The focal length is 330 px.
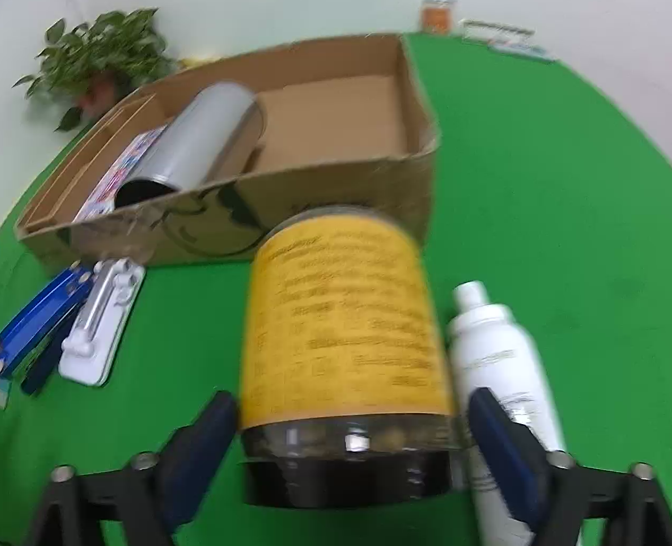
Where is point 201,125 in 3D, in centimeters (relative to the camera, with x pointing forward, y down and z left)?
(24.7, -13.0, 11.7)

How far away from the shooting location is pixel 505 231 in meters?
0.243

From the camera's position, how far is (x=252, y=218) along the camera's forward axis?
0.211m

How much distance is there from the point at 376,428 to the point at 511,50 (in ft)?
2.743

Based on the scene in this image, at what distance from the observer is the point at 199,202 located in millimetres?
199

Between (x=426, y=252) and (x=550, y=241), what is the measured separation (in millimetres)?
112

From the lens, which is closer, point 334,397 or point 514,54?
point 334,397

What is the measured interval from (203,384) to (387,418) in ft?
0.513

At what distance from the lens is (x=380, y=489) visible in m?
0.086

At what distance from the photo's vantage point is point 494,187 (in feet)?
0.908

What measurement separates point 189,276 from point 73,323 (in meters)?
0.132

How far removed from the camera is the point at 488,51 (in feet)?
1.850

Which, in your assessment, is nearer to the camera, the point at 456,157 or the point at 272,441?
the point at 272,441

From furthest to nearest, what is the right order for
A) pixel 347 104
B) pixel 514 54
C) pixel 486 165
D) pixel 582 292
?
pixel 514 54 > pixel 347 104 > pixel 486 165 > pixel 582 292

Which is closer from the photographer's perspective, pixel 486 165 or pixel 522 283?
pixel 522 283

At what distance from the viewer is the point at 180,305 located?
248 millimetres

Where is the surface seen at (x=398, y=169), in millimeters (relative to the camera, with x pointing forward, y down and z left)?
(174, -58, -34)

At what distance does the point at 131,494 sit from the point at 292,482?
0.053m

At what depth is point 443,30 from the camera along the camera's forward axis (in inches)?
24.67

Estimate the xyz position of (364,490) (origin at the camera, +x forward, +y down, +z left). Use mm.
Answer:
(86, 68, -8)

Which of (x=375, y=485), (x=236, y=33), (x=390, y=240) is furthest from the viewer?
(x=236, y=33)

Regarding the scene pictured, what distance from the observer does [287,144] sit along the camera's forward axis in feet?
1.126

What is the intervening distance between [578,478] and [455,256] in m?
0.195
